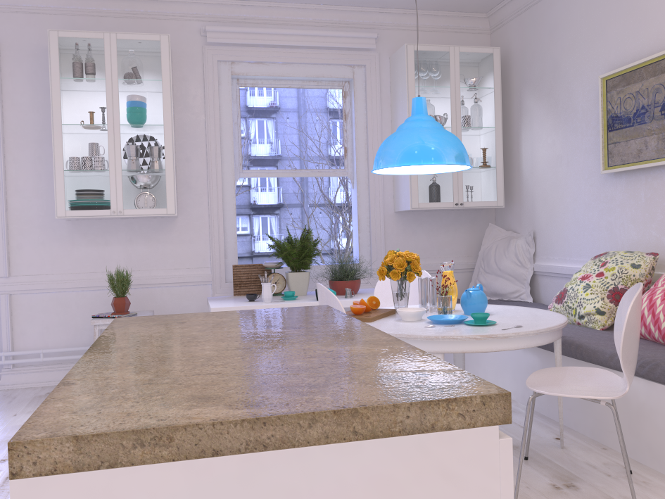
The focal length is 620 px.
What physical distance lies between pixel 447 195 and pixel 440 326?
2.34 metres

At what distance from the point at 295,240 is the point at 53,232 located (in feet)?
6.01

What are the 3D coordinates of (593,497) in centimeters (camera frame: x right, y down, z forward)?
(103, 98, 246)

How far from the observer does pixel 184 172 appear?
16.1 feet

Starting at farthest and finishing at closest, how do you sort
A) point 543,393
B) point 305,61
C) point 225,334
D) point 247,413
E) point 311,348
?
point 305,61 → point 543,393 → point 225,334 → point 311,348 → point 247,413

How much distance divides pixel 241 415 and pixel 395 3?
4.88m

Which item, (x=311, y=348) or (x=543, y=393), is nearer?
(x=311, y=348)

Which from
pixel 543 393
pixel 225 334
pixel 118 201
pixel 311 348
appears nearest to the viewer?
pixel 311 348

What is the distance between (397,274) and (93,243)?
2.64 m

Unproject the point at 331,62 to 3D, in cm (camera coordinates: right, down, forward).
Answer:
(-1, -155, 517)

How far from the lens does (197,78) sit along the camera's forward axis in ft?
16.2

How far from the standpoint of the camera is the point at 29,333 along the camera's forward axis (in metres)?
4.68

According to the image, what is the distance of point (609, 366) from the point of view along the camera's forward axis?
295cm

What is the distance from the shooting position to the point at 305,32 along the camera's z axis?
4.99 m

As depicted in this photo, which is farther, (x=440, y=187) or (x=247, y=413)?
(x=440, y=187)

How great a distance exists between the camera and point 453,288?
11.1ft

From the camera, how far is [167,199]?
451cm

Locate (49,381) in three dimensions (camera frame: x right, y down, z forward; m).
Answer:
(-2.12, 0.99, 4.67)

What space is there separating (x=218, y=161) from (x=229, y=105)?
464mm

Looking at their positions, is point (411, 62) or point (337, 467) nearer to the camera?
point (337, 467)

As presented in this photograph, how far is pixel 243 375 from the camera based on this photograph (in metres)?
1.04

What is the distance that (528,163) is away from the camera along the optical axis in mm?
4977

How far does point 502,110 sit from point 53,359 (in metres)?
4.13
